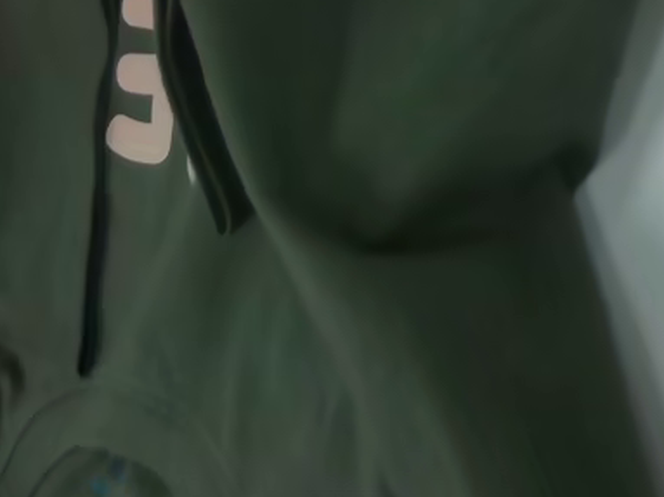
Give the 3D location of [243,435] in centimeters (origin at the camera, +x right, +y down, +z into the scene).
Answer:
(-2.4, 5.1, 28.9)

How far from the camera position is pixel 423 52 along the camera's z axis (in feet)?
0.692

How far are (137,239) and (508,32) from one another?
173 millimetres

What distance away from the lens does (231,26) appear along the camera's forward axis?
0.222 meters

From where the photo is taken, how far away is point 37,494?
1.219 ft

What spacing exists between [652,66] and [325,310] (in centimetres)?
8.1

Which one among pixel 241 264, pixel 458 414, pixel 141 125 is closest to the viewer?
pixel 458 414

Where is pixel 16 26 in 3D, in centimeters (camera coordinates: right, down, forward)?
(-11.1, -7.8, 38.8)

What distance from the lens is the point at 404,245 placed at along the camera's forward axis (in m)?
0.209

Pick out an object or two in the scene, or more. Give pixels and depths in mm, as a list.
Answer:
- shirt [413, 83]: 210 mm

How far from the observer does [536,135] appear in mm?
206

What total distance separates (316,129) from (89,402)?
6.71 inches

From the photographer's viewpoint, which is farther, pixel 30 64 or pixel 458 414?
pixel 30 64

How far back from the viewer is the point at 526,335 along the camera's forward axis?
20.0cm

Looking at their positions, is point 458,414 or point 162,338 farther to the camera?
point 162,338

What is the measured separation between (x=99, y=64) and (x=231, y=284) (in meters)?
0.103

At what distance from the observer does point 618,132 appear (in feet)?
0.687

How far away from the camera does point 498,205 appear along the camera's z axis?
0.694 ft
